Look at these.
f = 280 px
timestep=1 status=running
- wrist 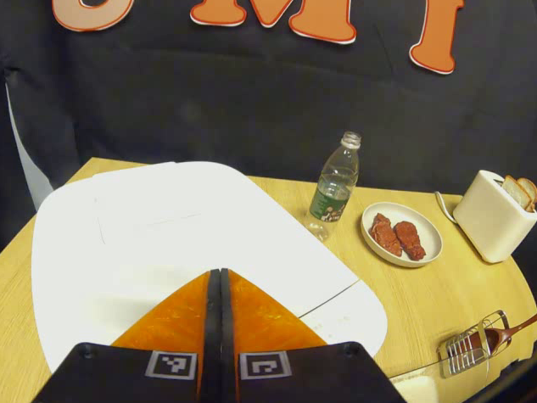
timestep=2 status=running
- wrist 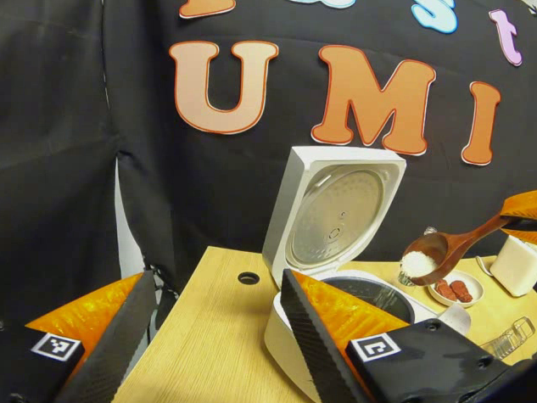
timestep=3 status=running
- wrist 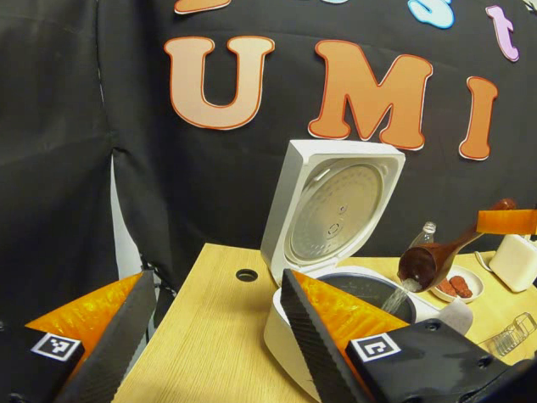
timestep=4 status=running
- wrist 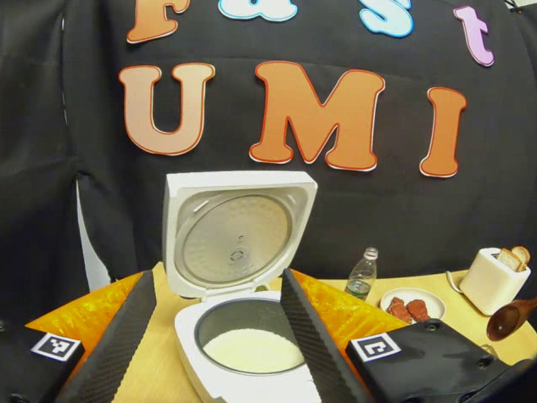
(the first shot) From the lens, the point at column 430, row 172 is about 29.7 inches away.
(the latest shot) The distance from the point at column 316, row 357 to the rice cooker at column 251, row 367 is 15.6 inches.
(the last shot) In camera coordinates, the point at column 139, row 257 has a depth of 41.3 inches.
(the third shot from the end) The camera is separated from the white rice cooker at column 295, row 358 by 13.6 inches.
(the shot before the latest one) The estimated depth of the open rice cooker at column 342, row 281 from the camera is 18.8 inches.
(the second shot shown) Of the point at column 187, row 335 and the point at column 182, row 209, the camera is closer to the point at column 187, row 335.
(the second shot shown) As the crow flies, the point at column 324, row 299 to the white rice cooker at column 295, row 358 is 12.3 inches.
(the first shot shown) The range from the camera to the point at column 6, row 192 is 24.7 inches.
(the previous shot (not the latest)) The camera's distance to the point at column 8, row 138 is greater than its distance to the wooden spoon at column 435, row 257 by 2.7 inches.
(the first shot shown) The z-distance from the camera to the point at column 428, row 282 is 17.4 inches.
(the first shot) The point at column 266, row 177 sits 28.0 inches from the camera.
